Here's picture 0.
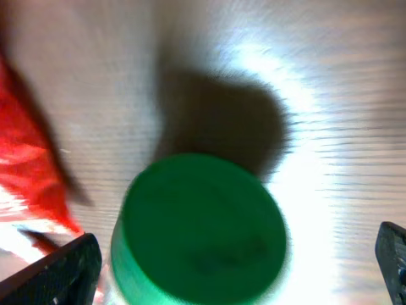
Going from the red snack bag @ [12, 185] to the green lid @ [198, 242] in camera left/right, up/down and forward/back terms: 86 millimetres to the right, 15 millimetres down and 31 millimetres back.
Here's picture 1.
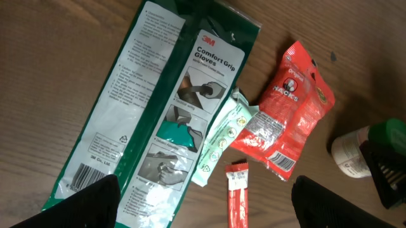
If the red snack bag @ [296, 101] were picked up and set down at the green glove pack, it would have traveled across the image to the left.
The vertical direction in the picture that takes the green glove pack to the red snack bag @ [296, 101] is down.
